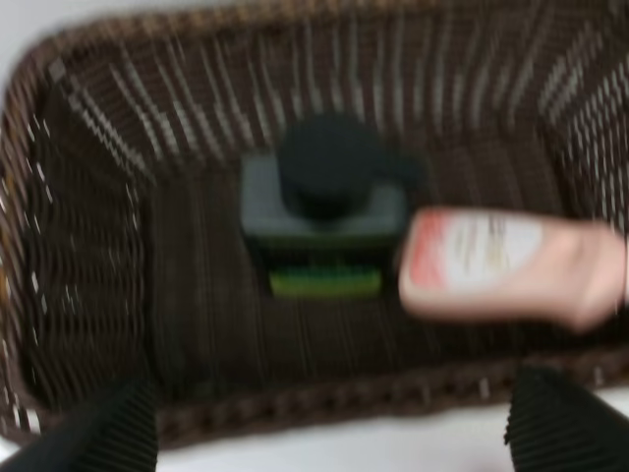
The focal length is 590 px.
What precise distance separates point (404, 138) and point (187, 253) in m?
0.14

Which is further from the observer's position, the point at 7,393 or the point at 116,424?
the point at 7,393

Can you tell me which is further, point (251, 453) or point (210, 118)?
point (210, 118)

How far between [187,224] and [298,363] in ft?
0.31

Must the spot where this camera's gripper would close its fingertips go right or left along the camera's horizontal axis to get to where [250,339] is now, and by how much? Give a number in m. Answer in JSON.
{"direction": "left", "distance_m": 0.038}

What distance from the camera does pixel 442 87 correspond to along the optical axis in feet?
1.12

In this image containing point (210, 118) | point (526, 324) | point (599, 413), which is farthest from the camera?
point (210, 118)

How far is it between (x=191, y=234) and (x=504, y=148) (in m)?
0.18

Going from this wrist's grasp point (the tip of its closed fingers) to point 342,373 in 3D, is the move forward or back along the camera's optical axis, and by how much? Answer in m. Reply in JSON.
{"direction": "forward", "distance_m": 0.164}

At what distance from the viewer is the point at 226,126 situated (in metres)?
0.34

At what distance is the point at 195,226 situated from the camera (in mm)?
318

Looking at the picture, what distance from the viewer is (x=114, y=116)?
325mm

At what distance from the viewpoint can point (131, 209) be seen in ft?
1.06

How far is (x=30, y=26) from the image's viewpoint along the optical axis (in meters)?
0.37

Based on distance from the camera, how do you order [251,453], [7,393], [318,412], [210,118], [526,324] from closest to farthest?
[318,412], [7,393], [251,453], [526,324], [210,118]

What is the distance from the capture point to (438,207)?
1.066ft

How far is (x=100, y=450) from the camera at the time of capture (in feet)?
0.30

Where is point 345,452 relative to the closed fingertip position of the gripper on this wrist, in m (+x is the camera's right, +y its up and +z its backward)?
(0.009, -0.068, -0.150)

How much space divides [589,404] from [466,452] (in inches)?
7.47

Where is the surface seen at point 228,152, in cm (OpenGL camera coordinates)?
(-5.1, 4.8, -33.7)

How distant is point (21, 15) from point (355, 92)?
214 mm

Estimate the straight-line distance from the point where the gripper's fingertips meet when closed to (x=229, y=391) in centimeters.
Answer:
17.2

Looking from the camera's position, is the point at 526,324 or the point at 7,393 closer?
the point at 7,393

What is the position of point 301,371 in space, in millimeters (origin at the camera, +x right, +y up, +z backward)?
(-9, -64, -288)

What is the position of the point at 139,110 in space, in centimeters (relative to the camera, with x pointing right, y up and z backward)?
(-9.8, 7.0, -32.7)

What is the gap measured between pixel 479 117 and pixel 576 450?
0.28m

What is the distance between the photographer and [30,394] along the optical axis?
0.714ft
